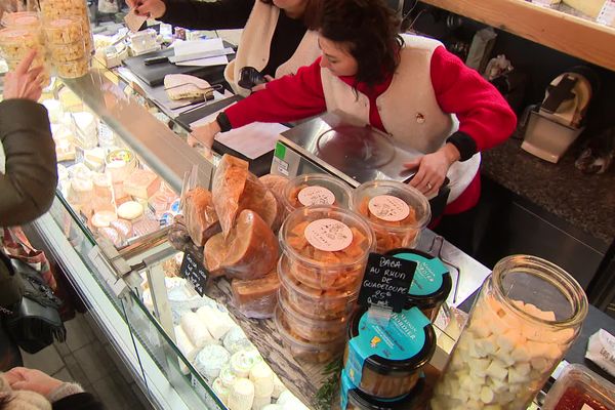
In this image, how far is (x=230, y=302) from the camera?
0.95 meters

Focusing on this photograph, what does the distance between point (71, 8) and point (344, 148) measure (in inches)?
44.3

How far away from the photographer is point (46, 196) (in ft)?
4.37

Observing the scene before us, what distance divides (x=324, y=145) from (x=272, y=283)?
0.77 m

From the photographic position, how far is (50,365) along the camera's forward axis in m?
2.14

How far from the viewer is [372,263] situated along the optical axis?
0.70m

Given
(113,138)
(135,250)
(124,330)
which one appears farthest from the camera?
(113,138)

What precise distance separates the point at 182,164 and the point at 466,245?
1.39 metres

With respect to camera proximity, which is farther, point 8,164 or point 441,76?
point 441,76

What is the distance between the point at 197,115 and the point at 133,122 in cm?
79

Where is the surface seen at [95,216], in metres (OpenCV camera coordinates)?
(-0.74, 0.04, 1.64)

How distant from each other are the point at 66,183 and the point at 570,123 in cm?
236

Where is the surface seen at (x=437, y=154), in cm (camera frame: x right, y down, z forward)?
(42, -17, 153)

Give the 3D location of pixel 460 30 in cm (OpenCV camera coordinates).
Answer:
(94, -108, 289)

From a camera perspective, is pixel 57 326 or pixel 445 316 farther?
pixel 57 326

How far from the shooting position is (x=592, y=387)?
2.30 ft

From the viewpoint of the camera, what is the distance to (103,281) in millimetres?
1188

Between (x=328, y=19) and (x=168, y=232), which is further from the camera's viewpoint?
(x=328, y=19)

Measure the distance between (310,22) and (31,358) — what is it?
6.65ft

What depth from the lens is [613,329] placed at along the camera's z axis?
1326 millimetres

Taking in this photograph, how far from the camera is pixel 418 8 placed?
10.1 ft

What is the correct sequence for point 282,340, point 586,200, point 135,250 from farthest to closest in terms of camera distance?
1. point 586,200
2. point 135,250
3. point 282,340

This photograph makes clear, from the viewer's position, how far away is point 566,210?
2.27 m
